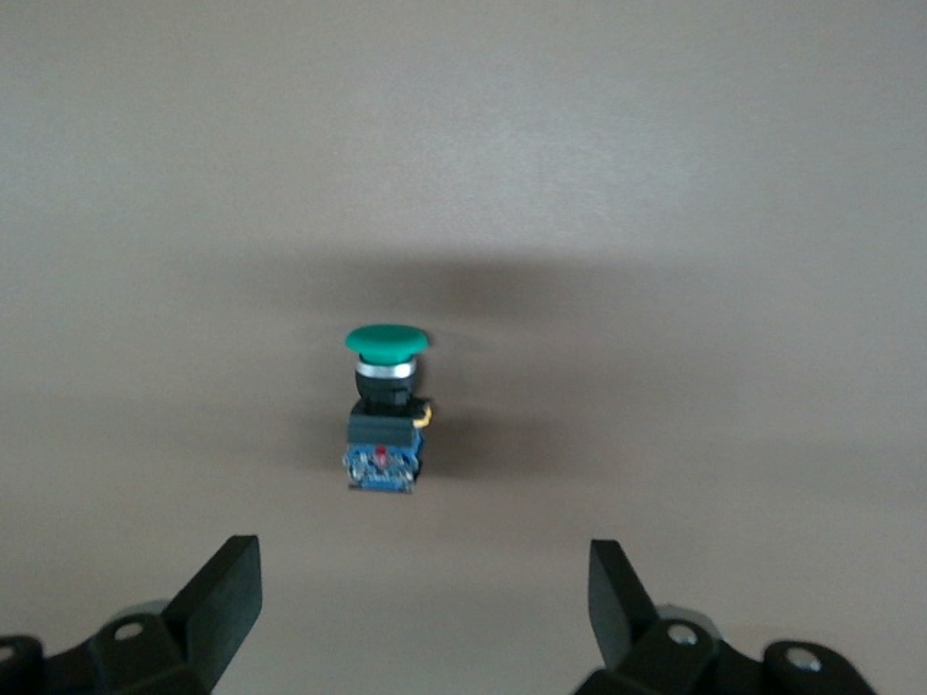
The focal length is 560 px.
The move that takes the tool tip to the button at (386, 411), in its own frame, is 2.7 centimeters left, 1.8 centimeters up and 10.5 centimeters forward.
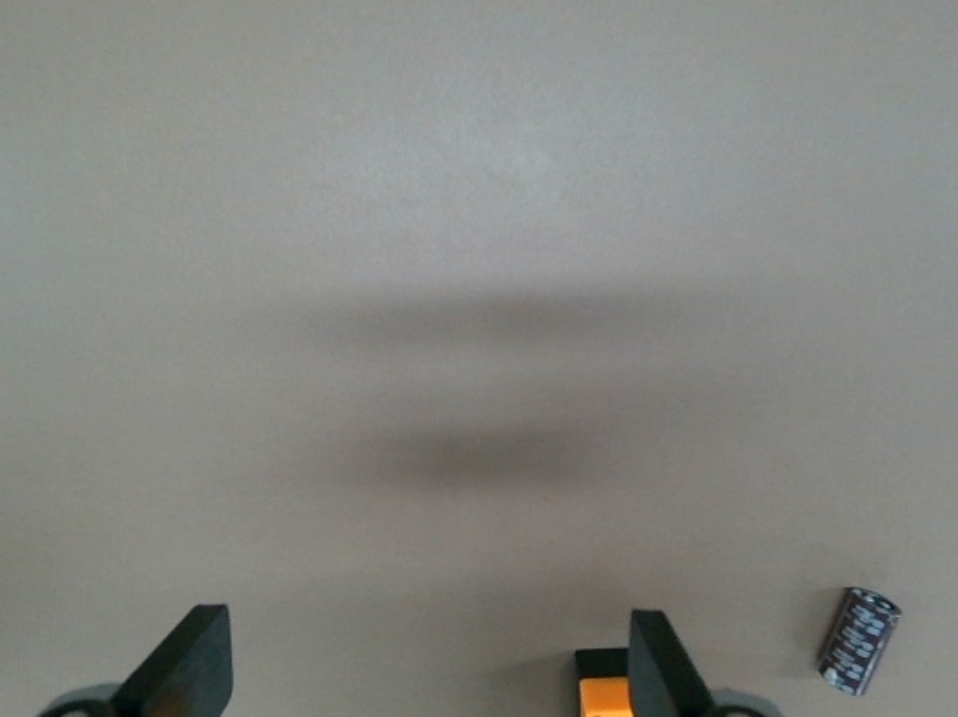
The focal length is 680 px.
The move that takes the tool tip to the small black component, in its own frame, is 25.2 centimeters right, 13.6 centimeters down and 24.7 centimeters forward.
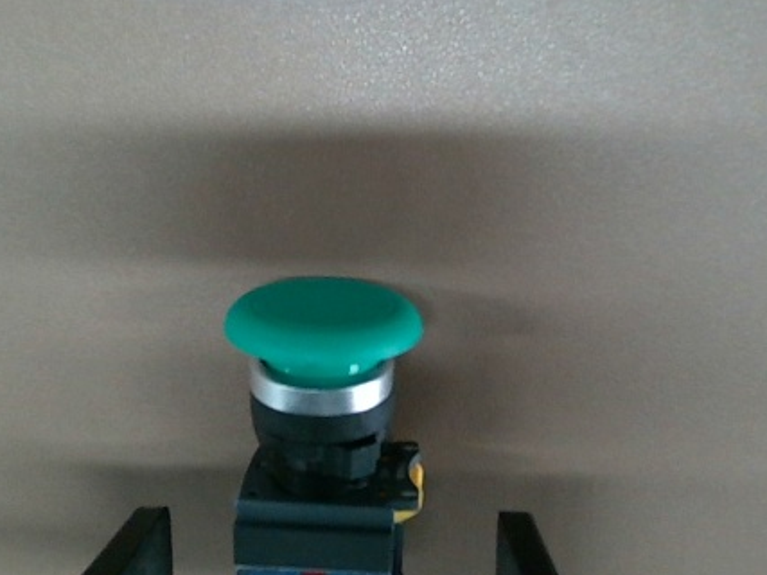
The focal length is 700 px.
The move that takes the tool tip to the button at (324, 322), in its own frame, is 0.1 centimeters left, 5.7 centimeters up and 2.7 centimeters back.
